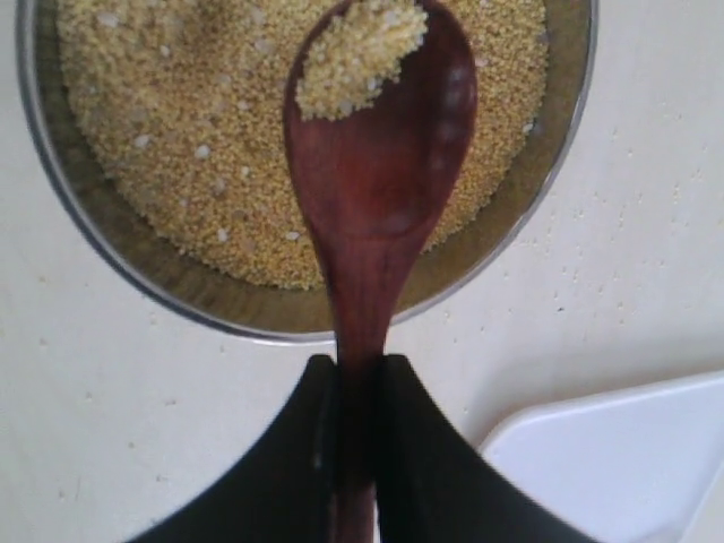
Need to know the nearer one: point [625, 302] or the reddish-brown wooden spoon at pixel [379, 192]. reddish-brown wooden spoon at pixel [379, 192]
Say the depth of the silver bowl at pixel [126, 252]. [inches] No need to be exact. Leave out the unit. 5
Is the white tray at pixel [611, 464] at a shallower depth than point [229, 233]? (yes/no) No.
camera to point [161, 272] distance pls
[inches] No need to be exact. Leave out the unit. 5
is point [143, 282] more distant from the lens than point [83, 506]
(yes/no) No.
